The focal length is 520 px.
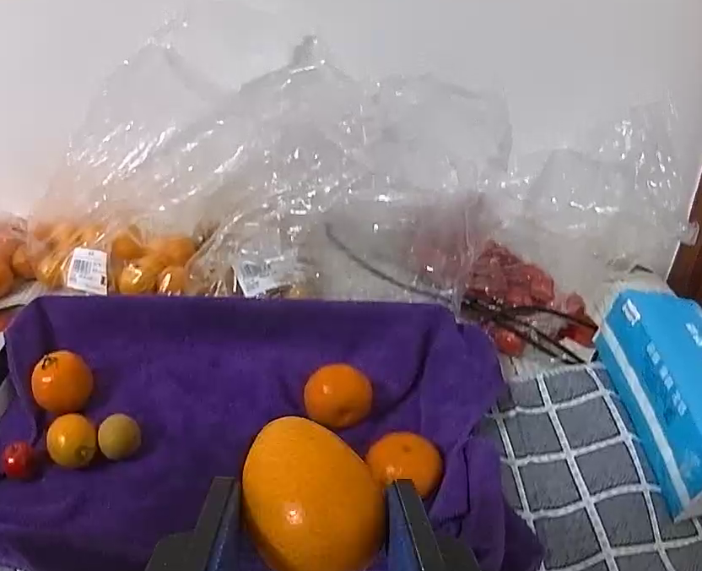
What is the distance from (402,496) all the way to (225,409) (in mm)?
235

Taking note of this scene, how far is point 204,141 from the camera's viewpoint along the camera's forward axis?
16.38 inches

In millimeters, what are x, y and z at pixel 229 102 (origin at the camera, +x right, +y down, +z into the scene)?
(-98, -155, 408)

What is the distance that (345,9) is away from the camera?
16.23 inches

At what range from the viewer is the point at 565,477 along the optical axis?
28.8 centimetres

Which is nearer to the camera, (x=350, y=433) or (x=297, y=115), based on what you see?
(x=350, y=433)

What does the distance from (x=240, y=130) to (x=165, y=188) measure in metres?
0.080

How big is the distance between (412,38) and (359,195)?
184 mm

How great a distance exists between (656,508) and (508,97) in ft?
1.211

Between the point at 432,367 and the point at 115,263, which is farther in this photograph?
the point at 115,263

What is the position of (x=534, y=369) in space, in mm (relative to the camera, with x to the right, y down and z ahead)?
(136, 59, 364)

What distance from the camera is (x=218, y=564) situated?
79 millimetres

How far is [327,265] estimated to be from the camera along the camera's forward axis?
38.6cm

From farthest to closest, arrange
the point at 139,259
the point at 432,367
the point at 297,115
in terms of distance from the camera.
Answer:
1. the point at 139,259
2. the point at 297,115
3. the point at 432,367

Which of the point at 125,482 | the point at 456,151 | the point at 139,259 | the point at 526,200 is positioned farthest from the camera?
the point at 526,200

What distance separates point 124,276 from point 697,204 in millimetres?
607

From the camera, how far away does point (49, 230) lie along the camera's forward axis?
43.3 cm

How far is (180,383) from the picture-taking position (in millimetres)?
334

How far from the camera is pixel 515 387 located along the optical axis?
34.6cm

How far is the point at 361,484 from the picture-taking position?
4.22 inches

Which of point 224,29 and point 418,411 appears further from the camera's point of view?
point 224,29

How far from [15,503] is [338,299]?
0.889ft

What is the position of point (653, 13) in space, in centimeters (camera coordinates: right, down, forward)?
(30.1, -28.1, 40.4)
